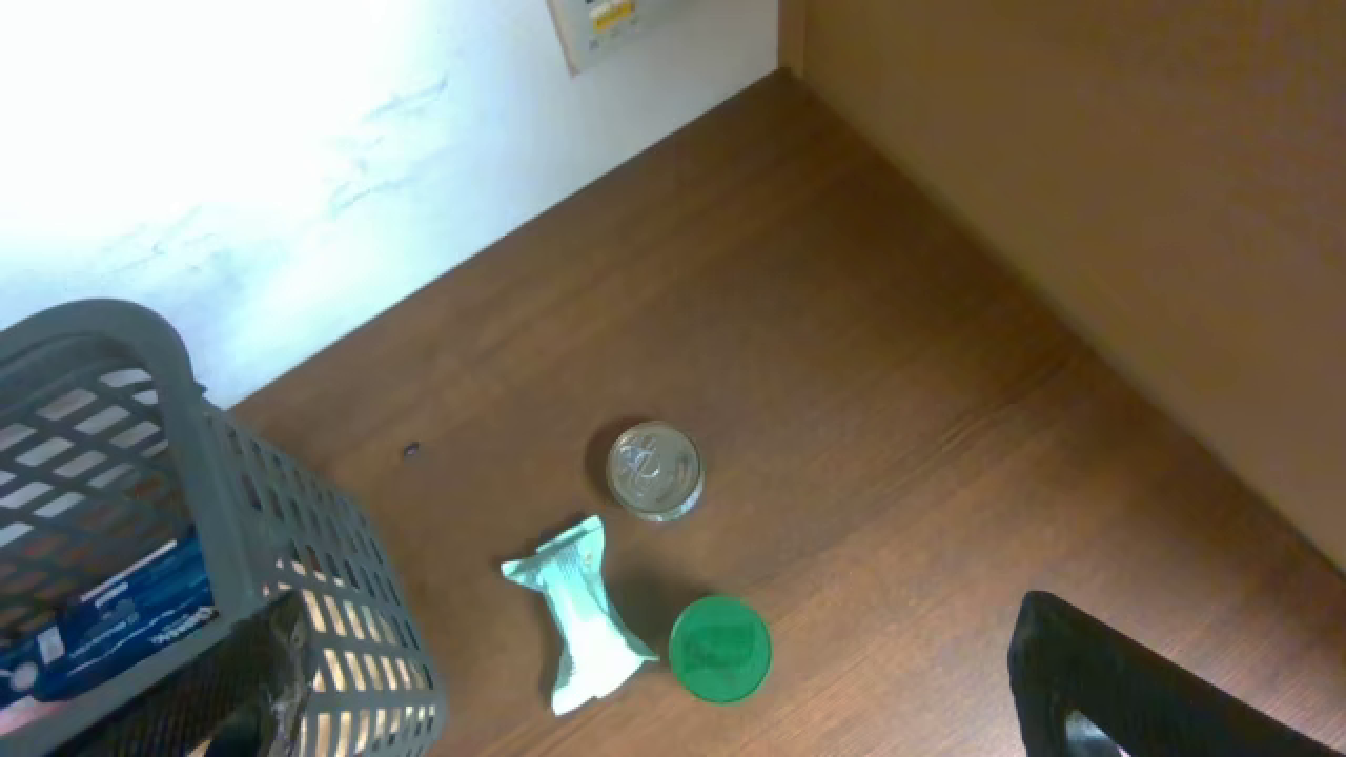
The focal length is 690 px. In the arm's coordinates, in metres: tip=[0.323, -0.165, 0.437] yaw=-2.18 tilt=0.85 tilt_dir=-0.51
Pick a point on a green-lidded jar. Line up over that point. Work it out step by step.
Green-lidded jar: at (722, 638)
Spot straight below the gripper: (732, 664)
Error right in the image ≈ -0.006 m
Error up in the image ≈ 0.015 m
Image right, in the arm's axes = (cos(yaw), sin(yaw)) = (cos(-2.18), sin(-2.18)) = (-0.572, -0.820)
Image up, in the arm's axes = (-sin(yaw), cos(yaw)) = (0.820, -0.572)
Move = error right × image right + error up × image up = -0.006 × (-0.572, -0.820) + 0.015 × (0.820, -0.572) = (0.016, -0.004) m
Target = tip + move = (0.323, -0.165) + (0.016, -0.004) = (0.339, -0.169) m
Length of the move = √(0.016² + (-0.004)²) = 0.016 m
Lined up already (within 0.02 m)? 0.016 < 0.02, so yes
